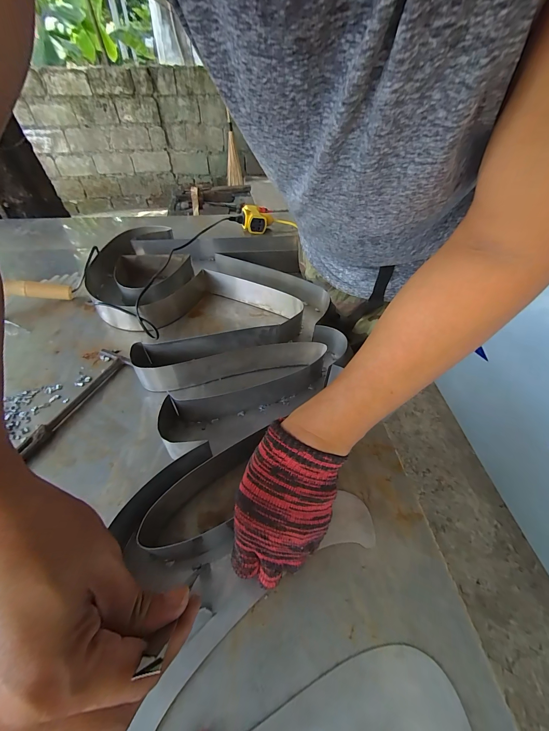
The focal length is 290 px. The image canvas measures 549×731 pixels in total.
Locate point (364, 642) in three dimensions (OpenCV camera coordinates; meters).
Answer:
(0.076, 0.237, 0.252)

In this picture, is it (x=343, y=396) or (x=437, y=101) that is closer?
(x=437, y=101)

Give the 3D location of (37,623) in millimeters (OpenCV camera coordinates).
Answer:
(-95, 103, 118)

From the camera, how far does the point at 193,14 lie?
184 millimetres

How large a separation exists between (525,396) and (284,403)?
5.344 feet

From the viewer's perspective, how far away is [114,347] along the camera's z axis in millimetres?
497

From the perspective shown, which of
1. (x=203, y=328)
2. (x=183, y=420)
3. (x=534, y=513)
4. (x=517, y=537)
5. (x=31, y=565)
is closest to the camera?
(x=31, y=565)

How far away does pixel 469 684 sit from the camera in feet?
0.763

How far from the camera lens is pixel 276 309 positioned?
0.553 m

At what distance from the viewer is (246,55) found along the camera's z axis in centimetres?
18.4

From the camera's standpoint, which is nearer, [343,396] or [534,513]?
[343,396]

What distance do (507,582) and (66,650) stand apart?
127.7 cm

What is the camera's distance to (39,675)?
11.3 cm

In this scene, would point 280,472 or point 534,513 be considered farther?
point 534,513

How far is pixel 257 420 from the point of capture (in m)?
0.400

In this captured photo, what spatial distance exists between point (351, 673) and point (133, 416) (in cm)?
35.3

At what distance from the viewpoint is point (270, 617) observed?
26.2 cm

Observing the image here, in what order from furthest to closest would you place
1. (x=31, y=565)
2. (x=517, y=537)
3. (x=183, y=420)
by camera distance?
(x=517, y=537) → (x=183, y=420) → (x=31, y=565)

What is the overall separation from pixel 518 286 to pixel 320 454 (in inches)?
7.98

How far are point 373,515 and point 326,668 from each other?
133 millimetres

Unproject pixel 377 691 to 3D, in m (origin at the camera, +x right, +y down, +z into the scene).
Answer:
(0.081, 0.257, 0.232)

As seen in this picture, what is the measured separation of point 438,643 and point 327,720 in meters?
0.107

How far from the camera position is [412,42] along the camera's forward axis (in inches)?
5.63
